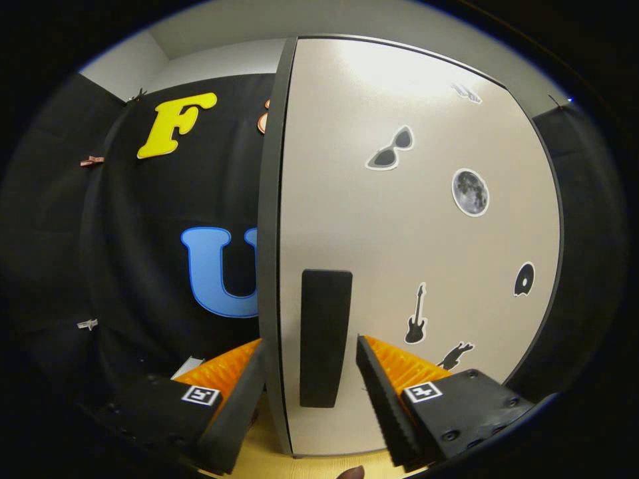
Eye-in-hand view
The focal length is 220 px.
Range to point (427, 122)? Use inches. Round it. 6 inches
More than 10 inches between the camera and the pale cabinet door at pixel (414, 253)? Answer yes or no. no
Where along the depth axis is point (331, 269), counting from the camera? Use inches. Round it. 6 inches
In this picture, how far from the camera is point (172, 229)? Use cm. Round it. 58 centimetres
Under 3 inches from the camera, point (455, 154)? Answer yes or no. no
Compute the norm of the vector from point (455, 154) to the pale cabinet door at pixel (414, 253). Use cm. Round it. 11 centimetres
